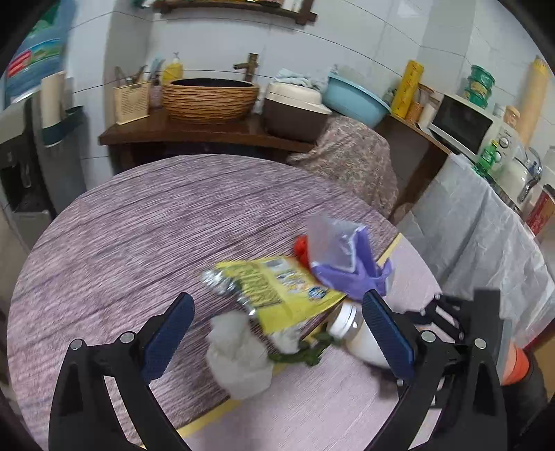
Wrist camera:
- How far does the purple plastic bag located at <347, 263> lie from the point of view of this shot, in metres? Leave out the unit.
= 0.203
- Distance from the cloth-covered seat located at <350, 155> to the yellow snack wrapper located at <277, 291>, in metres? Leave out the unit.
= 0.683
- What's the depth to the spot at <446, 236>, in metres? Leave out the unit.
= 0.599
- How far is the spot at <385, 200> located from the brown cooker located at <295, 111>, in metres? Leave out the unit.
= 0.636
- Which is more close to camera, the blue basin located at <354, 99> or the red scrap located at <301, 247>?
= red scrap
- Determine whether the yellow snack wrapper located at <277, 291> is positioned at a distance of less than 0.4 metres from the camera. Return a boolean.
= true
